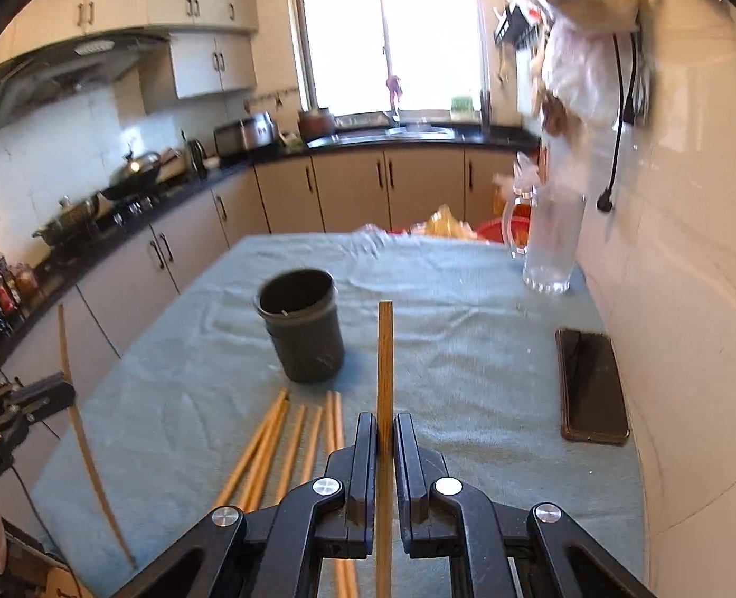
<question>what's the real distance point column 492, row 449 to point column 443, row 587
Measure in meters. No need to be exact. Digits only.</question>
<answer>0.13</answer>
<question>what's the real distance point column 161, row 499 to point column 381, row 271
Measure in meters. No need to be exact. Digits only.</question>
<answer>0.44</answer>
<question>what's the real distance point column 326, row 450 to point column 290, row 467
Measure in meters. No need to be exact. Digits only.</question>
<answer>0.04</answer>
<question>Depth of point column 326, row 450 from the viewer? Measure in meters. No need to be exact. Digits only.</question>
<answer>0.27</answer>
